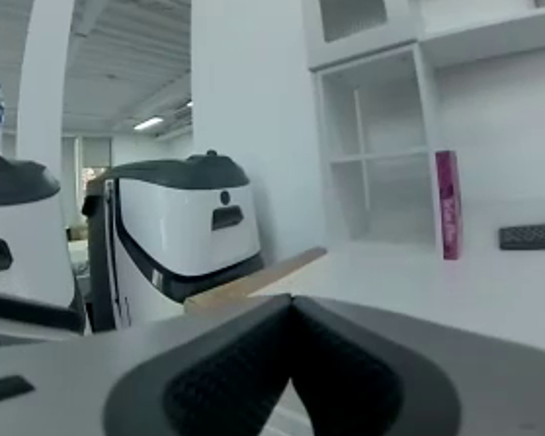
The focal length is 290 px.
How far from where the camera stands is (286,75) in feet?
3.974

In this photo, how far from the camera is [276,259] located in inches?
56.44

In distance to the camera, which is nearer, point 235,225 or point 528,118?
point 528,118

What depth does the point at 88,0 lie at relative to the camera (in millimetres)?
1750

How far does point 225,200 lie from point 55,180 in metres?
0.585

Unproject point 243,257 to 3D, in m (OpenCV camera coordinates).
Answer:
(-0.117, 0.157, 1.195)

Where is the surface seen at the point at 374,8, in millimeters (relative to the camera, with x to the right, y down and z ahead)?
(258, -517, 590)

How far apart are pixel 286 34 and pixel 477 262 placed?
3.899 feet

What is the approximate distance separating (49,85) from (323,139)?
1.402 meters

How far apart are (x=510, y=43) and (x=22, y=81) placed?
1.968 m

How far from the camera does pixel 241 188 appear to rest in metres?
1.206

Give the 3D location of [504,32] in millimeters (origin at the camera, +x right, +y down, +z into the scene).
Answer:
(552, -406, 478)

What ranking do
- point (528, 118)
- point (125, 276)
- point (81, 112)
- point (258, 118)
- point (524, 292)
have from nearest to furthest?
point (524, 292) → point (528, 118) → point (125, 276) → point (258, 118) → point (81, 112)

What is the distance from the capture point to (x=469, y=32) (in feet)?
1.620

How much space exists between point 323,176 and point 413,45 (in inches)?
16.03

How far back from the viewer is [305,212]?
4.156ft

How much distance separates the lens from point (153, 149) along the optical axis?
6.726m

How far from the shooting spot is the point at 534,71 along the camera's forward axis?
1.946 ft

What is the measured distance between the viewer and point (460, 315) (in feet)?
1.244

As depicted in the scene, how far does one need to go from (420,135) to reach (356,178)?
266 mm

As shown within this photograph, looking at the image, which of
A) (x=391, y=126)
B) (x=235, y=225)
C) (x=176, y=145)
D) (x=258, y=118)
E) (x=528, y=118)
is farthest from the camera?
(x=176, y=145)

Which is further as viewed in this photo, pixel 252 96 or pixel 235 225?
pixel 252 96

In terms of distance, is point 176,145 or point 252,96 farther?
point 176,145
